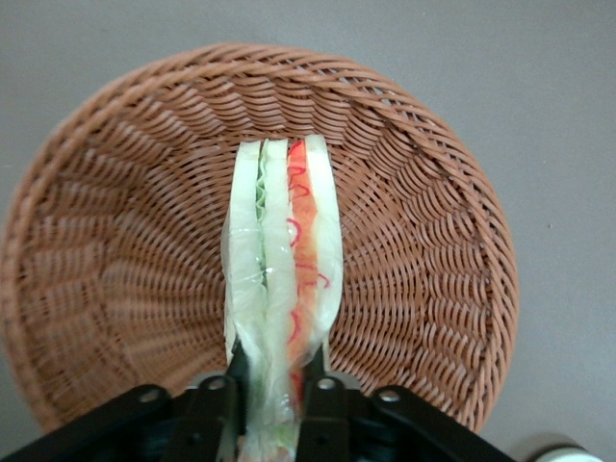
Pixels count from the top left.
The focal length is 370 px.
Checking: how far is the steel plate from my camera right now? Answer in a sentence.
I can't spot any steel plate.
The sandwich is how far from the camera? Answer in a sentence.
By my estimate, the sandwich is 14.6 centimetres from the camera.
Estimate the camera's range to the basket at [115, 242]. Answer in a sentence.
From the lens, the basket at [115, 242] is about 24.5 centimetres away.
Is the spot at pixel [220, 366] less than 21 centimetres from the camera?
no
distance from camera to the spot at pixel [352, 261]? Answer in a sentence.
From where the picture was taken, the spot at pixel [352, 261] is about 24.7 centimetres away.
